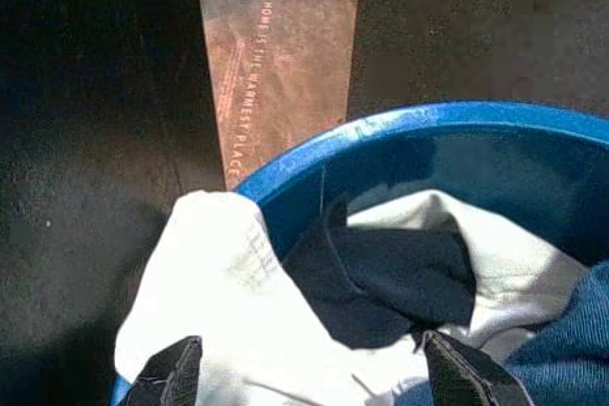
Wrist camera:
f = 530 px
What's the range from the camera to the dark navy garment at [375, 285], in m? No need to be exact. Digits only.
0.26

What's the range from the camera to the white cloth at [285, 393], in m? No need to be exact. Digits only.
0.23

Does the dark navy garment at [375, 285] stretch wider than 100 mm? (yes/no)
No.

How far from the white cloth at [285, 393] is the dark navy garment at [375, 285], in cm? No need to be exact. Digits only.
7

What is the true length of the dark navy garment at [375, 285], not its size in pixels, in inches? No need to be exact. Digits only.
4

